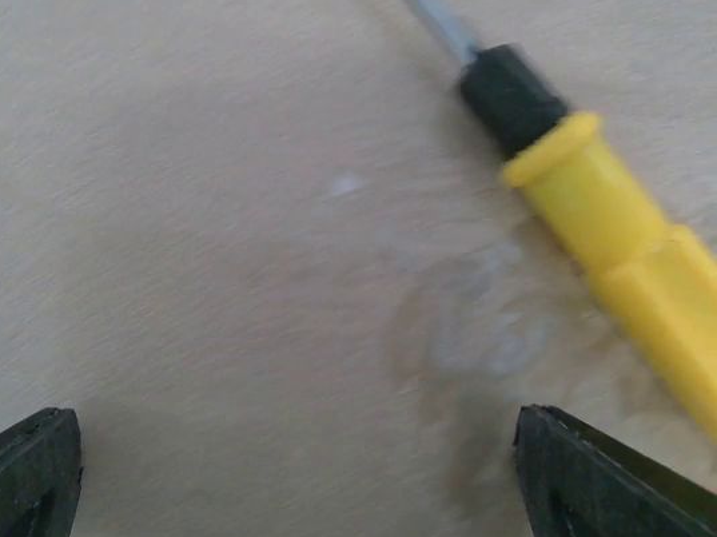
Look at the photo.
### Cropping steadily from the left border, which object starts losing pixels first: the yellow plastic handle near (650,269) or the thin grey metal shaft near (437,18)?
the thin grey metal shaft

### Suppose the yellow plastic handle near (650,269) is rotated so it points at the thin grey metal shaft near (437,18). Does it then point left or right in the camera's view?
left

